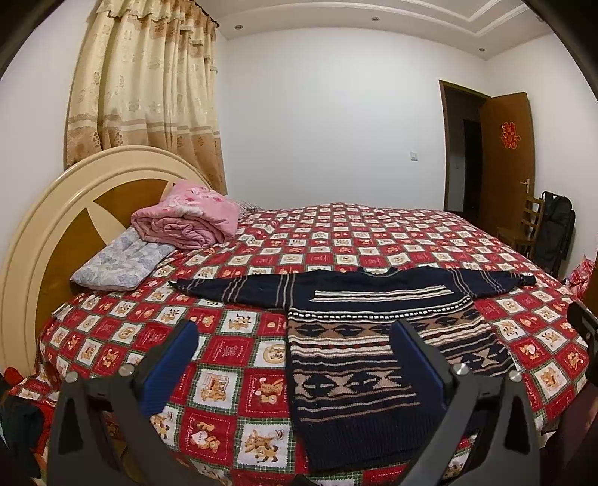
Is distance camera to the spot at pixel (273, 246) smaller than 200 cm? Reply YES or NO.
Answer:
YES
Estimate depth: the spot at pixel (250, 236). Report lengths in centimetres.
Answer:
106.7 cm
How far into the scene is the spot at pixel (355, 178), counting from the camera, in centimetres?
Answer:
223.4 cm
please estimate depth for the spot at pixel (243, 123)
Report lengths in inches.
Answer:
80.1 in
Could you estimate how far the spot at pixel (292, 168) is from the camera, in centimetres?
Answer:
220.7 cm
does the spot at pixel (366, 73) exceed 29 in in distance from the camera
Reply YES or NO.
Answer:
YES
